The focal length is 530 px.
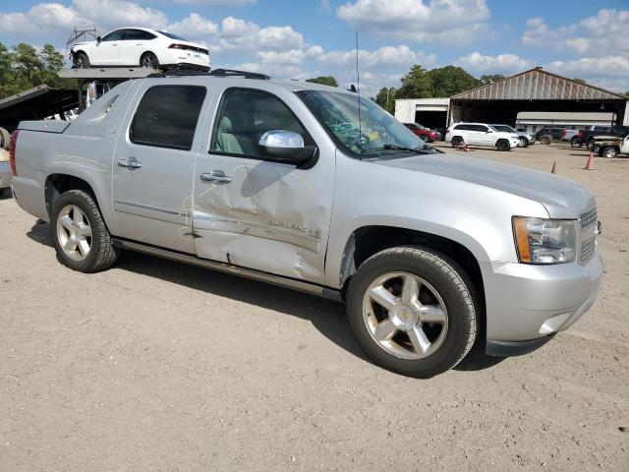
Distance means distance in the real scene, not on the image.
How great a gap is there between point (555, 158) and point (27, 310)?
28822 mm

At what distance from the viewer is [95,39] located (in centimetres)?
1312

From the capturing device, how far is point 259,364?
3.41 meters

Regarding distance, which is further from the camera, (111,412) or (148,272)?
(148,272)

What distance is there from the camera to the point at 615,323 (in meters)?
4.15

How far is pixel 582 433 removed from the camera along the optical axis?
2.78 metres

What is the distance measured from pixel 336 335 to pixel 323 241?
32.3 inches

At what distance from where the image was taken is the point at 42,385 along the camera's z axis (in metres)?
3.07

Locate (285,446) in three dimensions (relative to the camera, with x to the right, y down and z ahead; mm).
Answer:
(-144, 1047, 2607)

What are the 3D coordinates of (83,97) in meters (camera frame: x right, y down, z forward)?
(-5.56, -3.31, 12.60)

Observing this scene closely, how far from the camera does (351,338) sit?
151 inches

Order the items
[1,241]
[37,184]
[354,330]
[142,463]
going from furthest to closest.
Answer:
[1,241] > [37,184] > [354,330] > [142,463]

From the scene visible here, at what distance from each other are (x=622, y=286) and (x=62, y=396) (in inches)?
190

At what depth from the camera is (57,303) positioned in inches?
169

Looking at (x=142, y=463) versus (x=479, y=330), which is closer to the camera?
(x=142, y=463)

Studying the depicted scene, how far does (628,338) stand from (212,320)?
3.11 metres

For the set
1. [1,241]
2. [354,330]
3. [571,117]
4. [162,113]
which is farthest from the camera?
[571,117]

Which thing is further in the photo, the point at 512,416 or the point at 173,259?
the point at 173,259

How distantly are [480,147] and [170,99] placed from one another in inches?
1402

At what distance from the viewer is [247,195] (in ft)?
12.2

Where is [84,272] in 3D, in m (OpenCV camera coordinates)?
(-2.19, 0.35, 4.99)

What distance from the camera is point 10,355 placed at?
3.42 meters

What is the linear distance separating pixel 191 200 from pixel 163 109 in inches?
34.6
